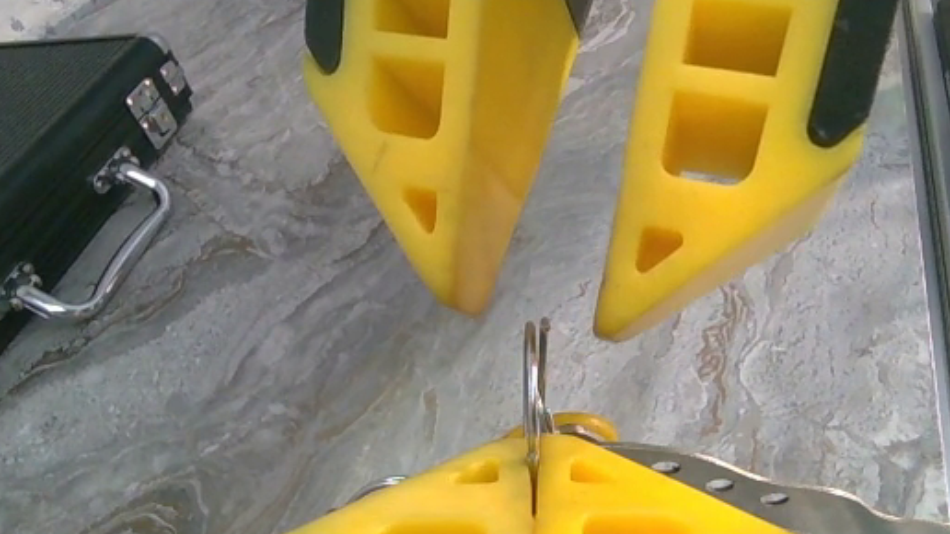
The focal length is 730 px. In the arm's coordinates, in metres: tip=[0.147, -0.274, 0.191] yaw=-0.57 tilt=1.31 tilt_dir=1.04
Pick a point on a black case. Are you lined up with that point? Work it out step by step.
Black case: at (24, 120)
Where the gripper would land, going straight down: below the image
Error right in the image ≈ -0.310 m
Error up in the image ≈ 0.298 m
Image right, in the arm's axes = (cos(yaw), sin(yaw)) = (cos(-0.57), sin(-0.57)) = (0.842, -0.540)
Image up, in the arm's axes = (-sin(yaw), cos(yaw)) = (0.540, 0.842)
Move = error right · image right + error up · image up = -0.310 · (0.842, -0.540) + 0.298 · (0.540, 0.842) = (-0.100, 0.418) m
New position = tip + move = (0.147, -0.274) + (-0.100, 0.418) = (0.047, 0.144) m
Distance to move = √((-0.100)² + 0.418²) = 0.430 m
Lined up (within 0.02 m)? 0.430 ≥ 0.02, so no
